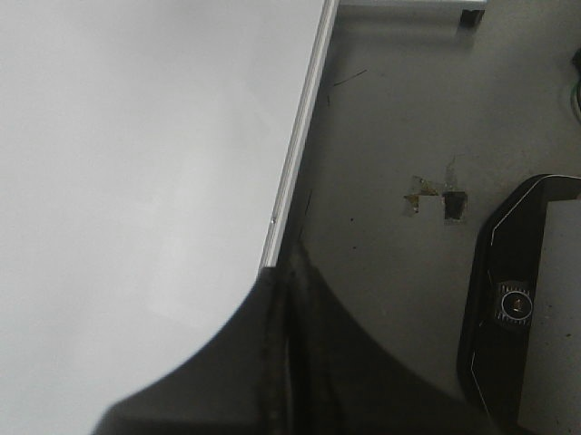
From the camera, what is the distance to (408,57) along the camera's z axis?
1.083 meters

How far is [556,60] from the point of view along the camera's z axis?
98.7cm

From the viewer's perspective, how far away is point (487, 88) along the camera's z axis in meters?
1.015

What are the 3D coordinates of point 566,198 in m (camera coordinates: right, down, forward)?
(0.500, 0.001, 0.815)

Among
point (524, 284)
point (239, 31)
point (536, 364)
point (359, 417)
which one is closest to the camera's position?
point (359, 417)

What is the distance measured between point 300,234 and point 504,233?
0.434 m

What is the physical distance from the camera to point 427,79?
1.057 m

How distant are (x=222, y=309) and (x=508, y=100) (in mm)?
899

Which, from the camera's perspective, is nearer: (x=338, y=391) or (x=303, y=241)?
(x=338, y=391)

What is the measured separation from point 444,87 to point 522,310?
0.534 m

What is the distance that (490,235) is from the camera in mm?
896

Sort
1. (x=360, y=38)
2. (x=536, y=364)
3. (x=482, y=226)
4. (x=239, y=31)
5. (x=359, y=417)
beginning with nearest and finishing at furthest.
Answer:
(x=359, y=417)
(x=239, y=31)
(x=536, y=364)
(x=482, y=226)
(x=360, y=38)

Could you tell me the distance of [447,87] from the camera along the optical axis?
3.412 feet

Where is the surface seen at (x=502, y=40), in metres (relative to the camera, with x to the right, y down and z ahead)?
(0.484, -0.361, 1.029)

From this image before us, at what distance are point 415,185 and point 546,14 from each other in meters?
0.487

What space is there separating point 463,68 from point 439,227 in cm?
37.7

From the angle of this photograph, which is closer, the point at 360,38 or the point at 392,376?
the point at 392,376

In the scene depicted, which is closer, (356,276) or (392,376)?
(392,376)

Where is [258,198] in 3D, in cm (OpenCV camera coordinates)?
(-2.8, 0.0, 37.3)

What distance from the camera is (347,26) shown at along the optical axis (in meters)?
1.148

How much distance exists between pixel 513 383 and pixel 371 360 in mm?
808

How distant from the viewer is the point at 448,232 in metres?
0.974

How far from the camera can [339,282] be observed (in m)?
1.011
